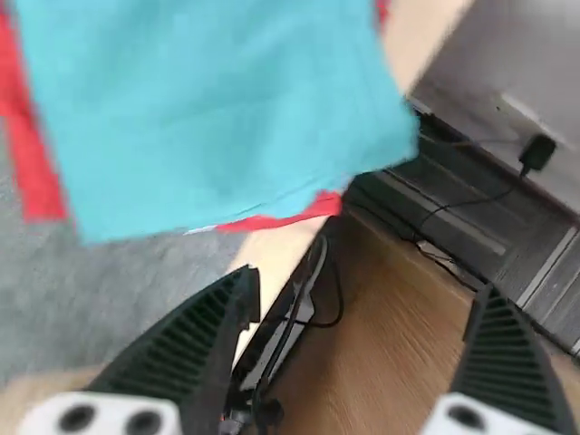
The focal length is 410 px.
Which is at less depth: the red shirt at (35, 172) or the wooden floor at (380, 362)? That's the red shirt.
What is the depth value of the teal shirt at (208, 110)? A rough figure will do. I'd say 223 millimetres.
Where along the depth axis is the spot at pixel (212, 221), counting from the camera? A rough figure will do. The spot at pixel (212, 221) sits about 234 millimetres away.
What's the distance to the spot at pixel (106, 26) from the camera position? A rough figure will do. Around 207 millimetres.
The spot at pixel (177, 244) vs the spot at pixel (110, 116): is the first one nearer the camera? No.
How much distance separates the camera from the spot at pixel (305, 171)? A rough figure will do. The camera is 237 millimetres from the spot at pixel (305, 171).
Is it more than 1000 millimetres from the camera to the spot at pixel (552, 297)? Yes.
